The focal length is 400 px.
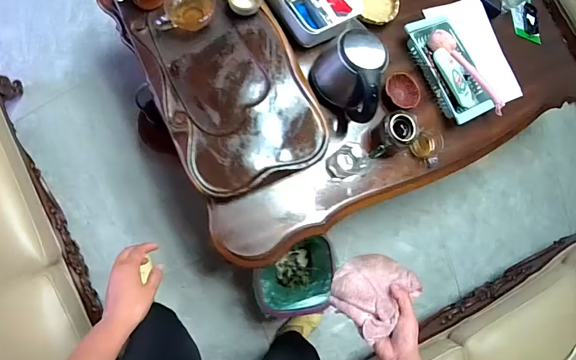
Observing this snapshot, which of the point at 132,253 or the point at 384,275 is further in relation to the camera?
the point at 384,275

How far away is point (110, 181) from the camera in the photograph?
130.1cm

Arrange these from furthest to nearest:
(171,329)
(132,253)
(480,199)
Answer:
(480,199), (171,329), (132,253)

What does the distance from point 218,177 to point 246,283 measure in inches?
25.12

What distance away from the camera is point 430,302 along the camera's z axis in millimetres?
1472

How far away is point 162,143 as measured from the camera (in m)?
1.16

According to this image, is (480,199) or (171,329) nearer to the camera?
(171,329)

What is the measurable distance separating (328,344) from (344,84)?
3.188ft

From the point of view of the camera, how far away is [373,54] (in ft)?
2.48

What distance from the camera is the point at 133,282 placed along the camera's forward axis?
503 mm

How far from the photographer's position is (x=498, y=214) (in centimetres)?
150.2

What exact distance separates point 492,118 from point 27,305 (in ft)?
4.29

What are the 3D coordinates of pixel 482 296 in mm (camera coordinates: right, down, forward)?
(717, 368, 1252)

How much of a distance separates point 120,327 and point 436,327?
1104 mm

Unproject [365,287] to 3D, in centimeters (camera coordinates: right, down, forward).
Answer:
(13.0, 16.6, 61.6)

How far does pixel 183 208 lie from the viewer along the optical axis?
1307 millimetres

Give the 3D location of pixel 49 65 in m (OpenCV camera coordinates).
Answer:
(-0.886, -0.486, 1.300)

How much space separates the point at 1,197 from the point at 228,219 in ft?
1.88

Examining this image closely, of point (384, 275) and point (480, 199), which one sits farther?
point (480, 199)

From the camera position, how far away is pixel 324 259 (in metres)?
1.14

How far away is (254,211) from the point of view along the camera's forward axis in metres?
0.88

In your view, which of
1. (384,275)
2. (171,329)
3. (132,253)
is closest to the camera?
(132,253)

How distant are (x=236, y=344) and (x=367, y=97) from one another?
3.130 ft
